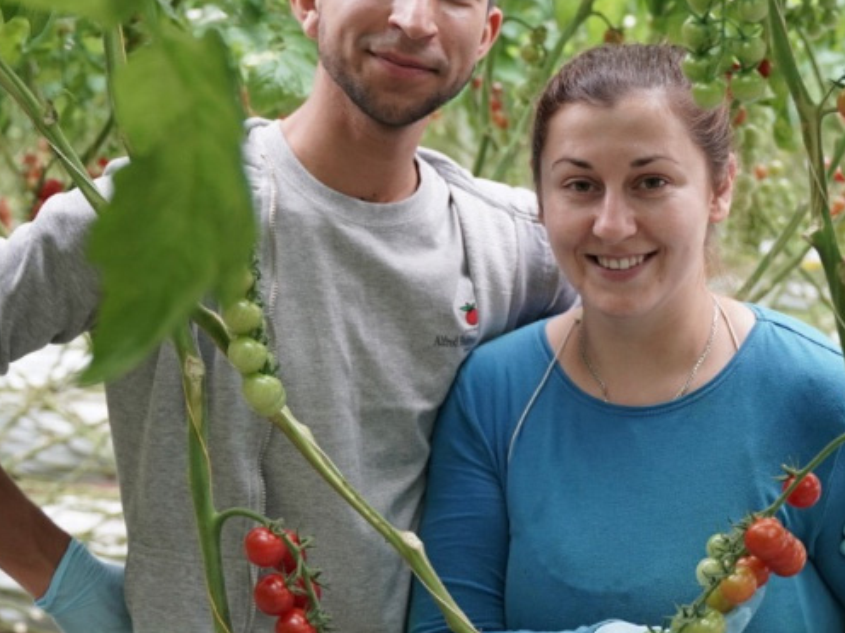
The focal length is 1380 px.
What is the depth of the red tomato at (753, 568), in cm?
83.2
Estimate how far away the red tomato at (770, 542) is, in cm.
81.4
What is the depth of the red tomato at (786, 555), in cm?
82.1
